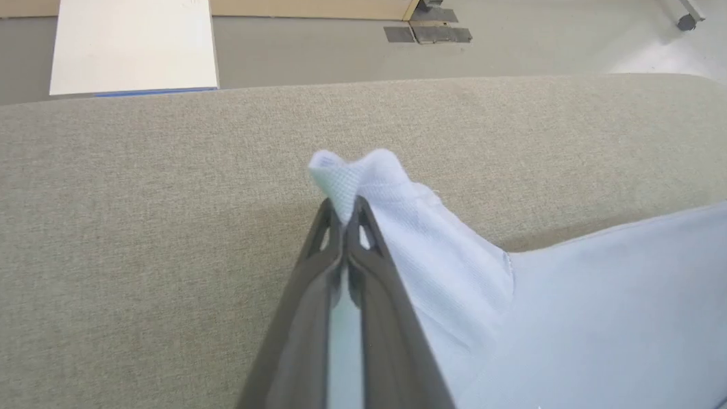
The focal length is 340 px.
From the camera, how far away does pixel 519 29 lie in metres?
0.93

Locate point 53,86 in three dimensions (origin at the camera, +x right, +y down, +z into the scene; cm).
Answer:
(-42.6, -16.1, 40.1)

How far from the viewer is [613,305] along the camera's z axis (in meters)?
0.27

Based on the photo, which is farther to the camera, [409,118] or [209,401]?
[409,118]

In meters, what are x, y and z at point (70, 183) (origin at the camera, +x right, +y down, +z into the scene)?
(-0.182, -0.012, 0.187)

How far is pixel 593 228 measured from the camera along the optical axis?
0.29 m

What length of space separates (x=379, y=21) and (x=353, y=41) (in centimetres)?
9.9

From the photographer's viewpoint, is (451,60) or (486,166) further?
(451,60)

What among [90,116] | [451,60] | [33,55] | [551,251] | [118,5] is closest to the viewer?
[90,116]

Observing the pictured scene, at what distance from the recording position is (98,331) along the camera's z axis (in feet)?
0.55

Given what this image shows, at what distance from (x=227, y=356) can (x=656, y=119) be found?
19.29 inches

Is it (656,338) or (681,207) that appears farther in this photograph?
(681,207)

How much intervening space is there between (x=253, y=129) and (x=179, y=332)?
0.14 m

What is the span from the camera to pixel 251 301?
7.62 inches

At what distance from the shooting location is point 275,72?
2.211 feet

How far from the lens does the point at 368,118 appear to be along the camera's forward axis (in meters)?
0.27

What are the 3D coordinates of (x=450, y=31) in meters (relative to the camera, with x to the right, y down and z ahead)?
(0.224, -0.447, 0.847)

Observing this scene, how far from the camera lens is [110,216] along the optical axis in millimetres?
187

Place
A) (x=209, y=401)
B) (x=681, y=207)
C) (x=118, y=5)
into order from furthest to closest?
(x=118, y=5), (x=681, y=207), (x=209, y=401)

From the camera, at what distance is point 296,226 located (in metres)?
0.22

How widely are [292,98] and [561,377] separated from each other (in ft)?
0.91

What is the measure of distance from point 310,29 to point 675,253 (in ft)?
2.40

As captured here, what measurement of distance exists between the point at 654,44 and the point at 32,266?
1577mm
